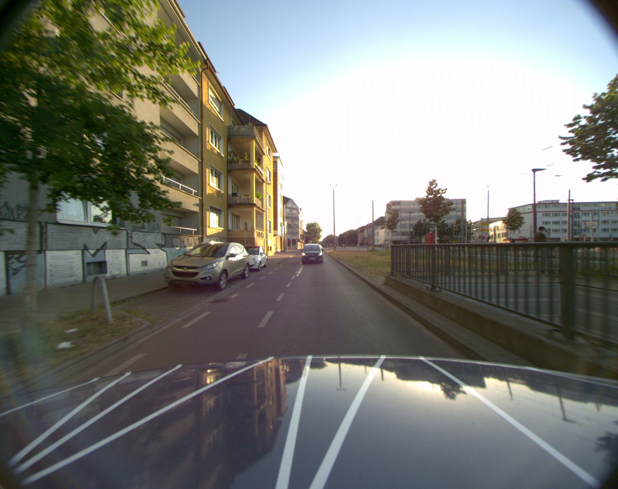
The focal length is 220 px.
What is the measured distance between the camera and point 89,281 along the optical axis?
7.99 meters

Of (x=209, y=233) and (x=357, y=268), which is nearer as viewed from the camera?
(x=357, y=268)

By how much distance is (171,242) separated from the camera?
12.7 metres

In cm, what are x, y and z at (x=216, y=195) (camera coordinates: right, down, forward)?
(-801, -436, 1846)

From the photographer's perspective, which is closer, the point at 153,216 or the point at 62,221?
the point at 153,216

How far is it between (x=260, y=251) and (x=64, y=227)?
831 centimetres

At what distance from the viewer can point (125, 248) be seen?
948cm

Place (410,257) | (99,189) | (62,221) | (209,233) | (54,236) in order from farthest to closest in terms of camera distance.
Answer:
(209,233) → (62,221) → (54,236) → (410,257) → (99,189)

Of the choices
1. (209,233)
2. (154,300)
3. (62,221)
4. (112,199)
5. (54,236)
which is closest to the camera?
(112,199)

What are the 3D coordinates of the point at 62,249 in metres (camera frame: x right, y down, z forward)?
(-8.09, 0.09, 7.08)

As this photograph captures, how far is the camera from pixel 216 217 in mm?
18964

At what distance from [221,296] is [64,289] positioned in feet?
17.0

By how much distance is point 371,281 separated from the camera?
901cm

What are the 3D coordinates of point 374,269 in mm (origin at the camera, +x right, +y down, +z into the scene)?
(3688, 1300, 12363)

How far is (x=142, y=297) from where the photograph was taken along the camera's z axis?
653 centimetres

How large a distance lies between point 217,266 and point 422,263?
6.17 meters

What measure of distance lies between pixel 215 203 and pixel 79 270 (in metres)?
11.4

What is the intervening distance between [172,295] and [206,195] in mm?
11606

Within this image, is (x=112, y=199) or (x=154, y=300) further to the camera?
(x=154, y=300)

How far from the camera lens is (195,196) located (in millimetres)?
15631

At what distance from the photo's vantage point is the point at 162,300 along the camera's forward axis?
21.4ft

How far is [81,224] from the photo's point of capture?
7929 millimetres

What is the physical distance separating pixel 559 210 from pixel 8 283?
119434 millimetres
